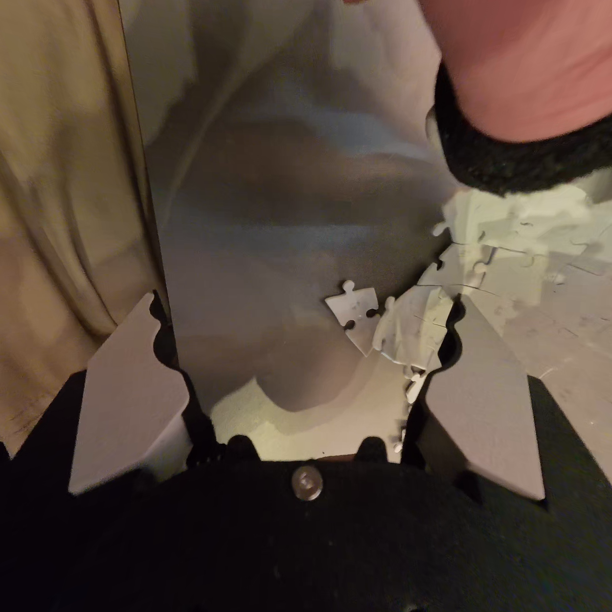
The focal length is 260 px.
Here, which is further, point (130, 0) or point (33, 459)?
point (130, 0)

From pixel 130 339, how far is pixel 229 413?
2.93 inches

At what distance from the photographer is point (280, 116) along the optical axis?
3.99 inches

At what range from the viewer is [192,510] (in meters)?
0.046

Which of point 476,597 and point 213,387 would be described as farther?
point 213,387

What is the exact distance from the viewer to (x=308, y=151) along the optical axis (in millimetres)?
107

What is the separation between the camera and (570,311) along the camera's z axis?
12.0 centimetres

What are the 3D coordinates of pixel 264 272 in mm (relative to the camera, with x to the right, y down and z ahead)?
(-20, -16, 121)

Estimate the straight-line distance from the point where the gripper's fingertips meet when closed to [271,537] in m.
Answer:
0.122

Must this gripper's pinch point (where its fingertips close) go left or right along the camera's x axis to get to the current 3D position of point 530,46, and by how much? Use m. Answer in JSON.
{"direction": "right", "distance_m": 0.025}

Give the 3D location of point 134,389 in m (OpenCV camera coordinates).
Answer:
(-0.048, 0.023, 0.072)

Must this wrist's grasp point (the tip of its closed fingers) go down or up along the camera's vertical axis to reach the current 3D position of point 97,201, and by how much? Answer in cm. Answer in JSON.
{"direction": "up", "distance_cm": 3.1}

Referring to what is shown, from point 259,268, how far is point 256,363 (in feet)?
0.166

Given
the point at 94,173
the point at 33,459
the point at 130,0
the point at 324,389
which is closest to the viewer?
the point at 33,459

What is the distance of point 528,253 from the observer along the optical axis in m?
0.123

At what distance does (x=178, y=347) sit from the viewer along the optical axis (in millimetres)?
125

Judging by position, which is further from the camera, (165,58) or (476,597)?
(165,58)

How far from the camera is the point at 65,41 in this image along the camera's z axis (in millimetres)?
94

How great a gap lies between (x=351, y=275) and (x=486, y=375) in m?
0.070

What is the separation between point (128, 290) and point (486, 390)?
0.155 metres

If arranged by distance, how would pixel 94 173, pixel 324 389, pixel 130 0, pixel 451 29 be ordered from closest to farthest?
pixel 451 29 < pixel 130 0 < pixel 94 173 < pixel 324 389

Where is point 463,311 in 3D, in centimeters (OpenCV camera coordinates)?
(6.5, 0.2, 10.6)

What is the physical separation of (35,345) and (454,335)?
181 mm

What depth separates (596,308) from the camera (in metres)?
0.113

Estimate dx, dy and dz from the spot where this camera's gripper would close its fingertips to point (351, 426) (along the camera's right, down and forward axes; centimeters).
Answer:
(2.8, 9.0, 0.7)

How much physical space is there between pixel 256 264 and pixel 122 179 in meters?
0.068

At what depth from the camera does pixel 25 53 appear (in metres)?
0.092
